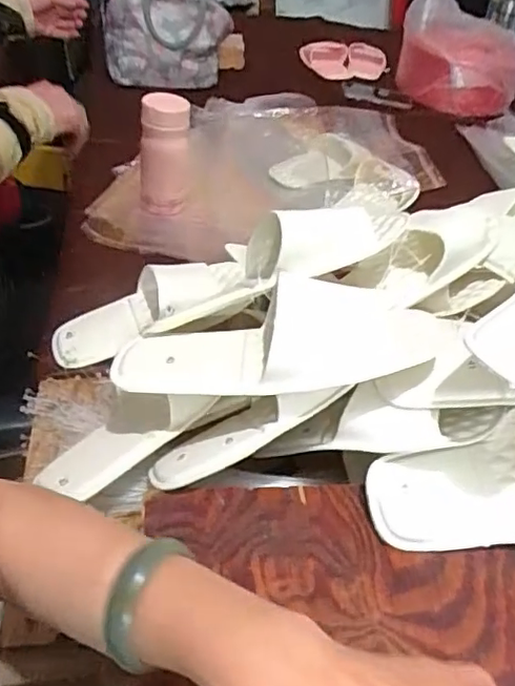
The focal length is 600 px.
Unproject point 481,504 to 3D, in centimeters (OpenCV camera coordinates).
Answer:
(17.7, 12.8, 47.2)

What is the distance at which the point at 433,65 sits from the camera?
4.648 feet

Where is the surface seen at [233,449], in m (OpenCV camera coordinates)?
(-0.019, 0.084, 0.478)

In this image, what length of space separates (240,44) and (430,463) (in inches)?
49.45

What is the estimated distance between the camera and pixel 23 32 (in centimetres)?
102.5

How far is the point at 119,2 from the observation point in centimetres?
122.7

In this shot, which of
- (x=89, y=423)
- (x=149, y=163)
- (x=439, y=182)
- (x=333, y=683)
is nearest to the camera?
(x=333, y=683)

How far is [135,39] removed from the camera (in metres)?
1.217

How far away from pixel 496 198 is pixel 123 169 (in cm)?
58.2

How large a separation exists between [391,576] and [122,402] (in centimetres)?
28.4

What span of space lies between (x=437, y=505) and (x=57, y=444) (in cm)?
33.7

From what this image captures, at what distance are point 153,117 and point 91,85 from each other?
0.513 m

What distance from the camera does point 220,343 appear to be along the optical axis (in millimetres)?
526

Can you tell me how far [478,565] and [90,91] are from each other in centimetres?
114.2

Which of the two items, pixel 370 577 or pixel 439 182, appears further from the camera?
pixel 439 182

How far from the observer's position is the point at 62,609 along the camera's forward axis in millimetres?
316

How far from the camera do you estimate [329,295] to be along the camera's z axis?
1.735ft

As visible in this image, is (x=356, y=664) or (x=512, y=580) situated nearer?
(x=356, y=664)

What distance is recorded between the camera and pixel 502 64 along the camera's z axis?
140.7 centimetres

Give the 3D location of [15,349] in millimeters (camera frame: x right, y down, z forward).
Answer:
(-280, 8, 704)

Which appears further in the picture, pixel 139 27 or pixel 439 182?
pixel 139 27

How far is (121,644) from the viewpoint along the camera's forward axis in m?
0.306

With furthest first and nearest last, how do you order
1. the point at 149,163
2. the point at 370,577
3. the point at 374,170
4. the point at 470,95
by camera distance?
the point at 470,95 > the point at 374,170 > the point at 149,163 > the point at 370,577
